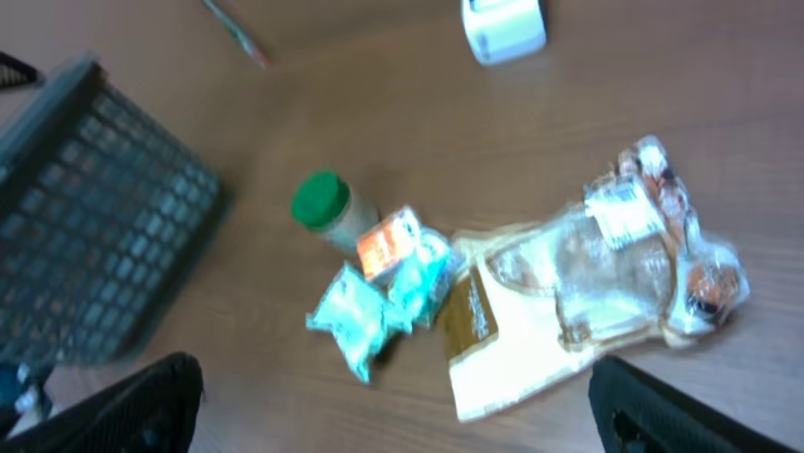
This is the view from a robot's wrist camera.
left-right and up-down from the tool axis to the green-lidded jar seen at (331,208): left 2.8 inches, down 3.5 inches
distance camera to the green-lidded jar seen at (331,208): 16.6 inches
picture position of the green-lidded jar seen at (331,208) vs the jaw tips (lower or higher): higher
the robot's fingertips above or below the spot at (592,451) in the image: above
